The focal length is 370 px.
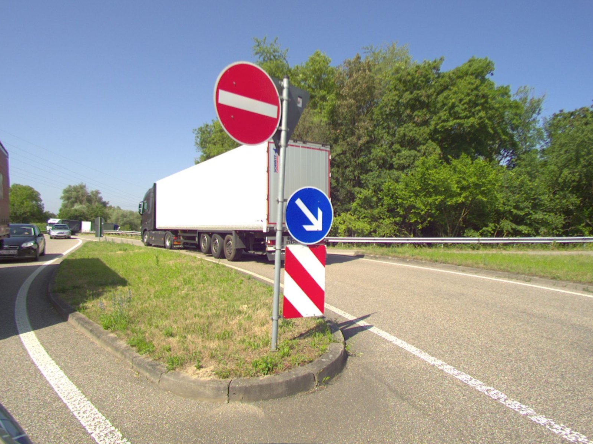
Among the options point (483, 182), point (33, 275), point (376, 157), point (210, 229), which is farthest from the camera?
point (376, 157)

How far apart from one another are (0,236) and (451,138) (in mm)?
32833

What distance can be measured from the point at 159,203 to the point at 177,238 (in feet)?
12.7

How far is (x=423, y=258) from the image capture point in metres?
13.2

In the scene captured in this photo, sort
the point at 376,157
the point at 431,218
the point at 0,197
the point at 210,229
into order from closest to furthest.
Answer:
the point at 0,197 → the point at 210,229 → the point at 431,218 → the point at 376,157

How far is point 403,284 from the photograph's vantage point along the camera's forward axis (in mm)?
8750

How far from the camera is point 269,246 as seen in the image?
13.8 meters

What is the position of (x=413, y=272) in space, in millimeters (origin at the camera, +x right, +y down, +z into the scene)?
(3445, 1446, 11080)

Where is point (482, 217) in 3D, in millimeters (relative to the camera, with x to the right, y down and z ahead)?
(14673, -370, 29808)

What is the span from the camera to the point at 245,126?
11.6 feet

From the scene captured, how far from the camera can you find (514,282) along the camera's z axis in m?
9.20

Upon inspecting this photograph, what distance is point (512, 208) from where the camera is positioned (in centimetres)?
2726

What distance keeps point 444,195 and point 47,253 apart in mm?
25650

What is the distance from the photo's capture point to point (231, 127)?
11.0ft

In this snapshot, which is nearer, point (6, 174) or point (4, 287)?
point (4, 287)

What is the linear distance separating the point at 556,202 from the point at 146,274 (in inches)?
1253

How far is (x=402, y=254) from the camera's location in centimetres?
1454

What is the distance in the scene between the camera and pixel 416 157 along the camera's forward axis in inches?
1295

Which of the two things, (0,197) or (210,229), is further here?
(210,229)

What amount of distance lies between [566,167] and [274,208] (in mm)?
27599

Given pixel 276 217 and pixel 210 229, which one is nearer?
pixel 276 217

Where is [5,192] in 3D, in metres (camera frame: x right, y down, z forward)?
(-8.44, -0.82, 10.40)

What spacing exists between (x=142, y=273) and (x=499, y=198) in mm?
26623
